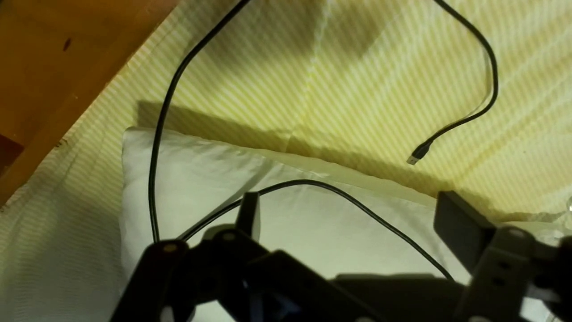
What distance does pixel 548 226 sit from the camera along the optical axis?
0.507m

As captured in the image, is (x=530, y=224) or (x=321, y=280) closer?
(x=321, y=280)

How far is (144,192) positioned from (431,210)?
0.290 metres

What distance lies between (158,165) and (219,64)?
0.116 metres

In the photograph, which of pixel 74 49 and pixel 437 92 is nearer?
pixel 74 49

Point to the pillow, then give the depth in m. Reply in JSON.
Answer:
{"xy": [313, 233], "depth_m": 0.319}

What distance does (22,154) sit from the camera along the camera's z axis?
361mm

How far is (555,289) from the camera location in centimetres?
11.2

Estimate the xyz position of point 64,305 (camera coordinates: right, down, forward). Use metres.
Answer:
(-0.335, 0.214, 0.491)

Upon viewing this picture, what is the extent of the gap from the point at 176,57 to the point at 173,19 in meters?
0.034

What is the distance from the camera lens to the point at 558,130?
16.80 inches

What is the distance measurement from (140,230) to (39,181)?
0.173 m

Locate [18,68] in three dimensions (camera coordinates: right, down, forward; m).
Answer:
(-0.252, -0.088, 0.307)

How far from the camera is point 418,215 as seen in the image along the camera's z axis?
349 millimetres

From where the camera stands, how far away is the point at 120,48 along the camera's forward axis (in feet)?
1.003

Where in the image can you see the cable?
(308, 181)

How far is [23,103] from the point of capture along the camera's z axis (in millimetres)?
328

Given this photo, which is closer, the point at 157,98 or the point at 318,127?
the point at 157,98

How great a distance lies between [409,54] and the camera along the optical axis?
1.126 ft
